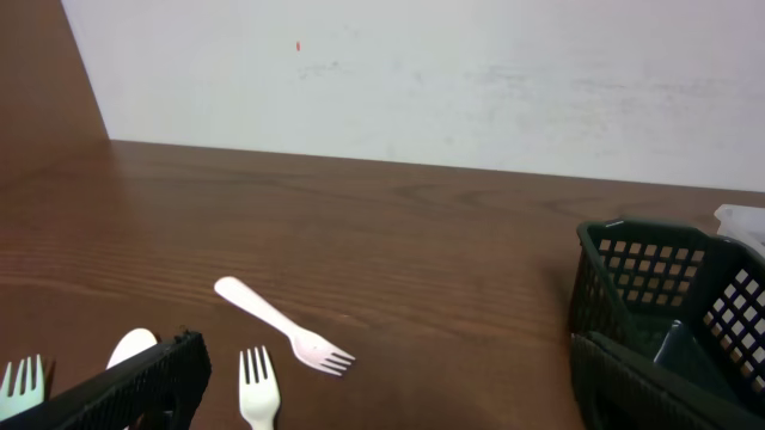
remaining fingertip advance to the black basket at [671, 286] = 19.8 centimetres
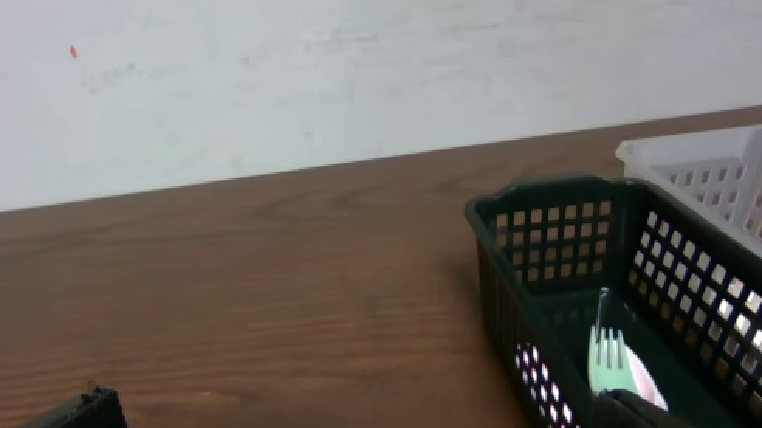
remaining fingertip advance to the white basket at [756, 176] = 28.2 centimetres
